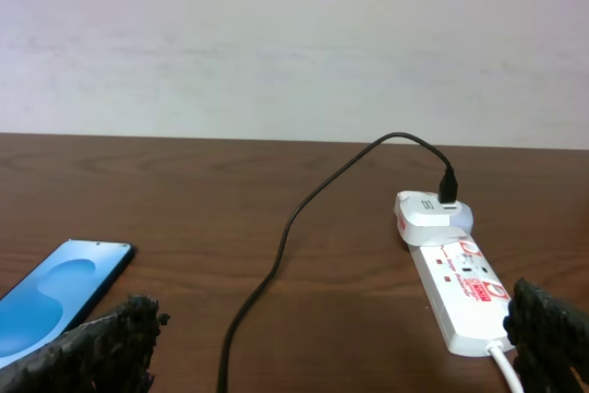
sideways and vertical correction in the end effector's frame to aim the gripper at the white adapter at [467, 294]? 120 mm to the right and 126 mm down
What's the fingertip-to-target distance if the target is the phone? ~300 mm
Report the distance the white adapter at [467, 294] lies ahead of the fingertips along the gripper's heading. ~163 mm
